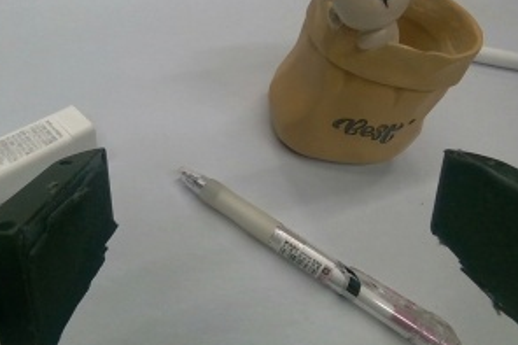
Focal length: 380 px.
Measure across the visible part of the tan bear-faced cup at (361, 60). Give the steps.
Real span ≈ 7.2 cm
Edge pixels: (307, 19), (428, 111)
Apparent span = sqrt((428 - 307)^2 + (111 - 19)^2) = 152 px
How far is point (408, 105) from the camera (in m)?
0.174
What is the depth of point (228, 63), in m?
0.251
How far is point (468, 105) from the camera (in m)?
0.269
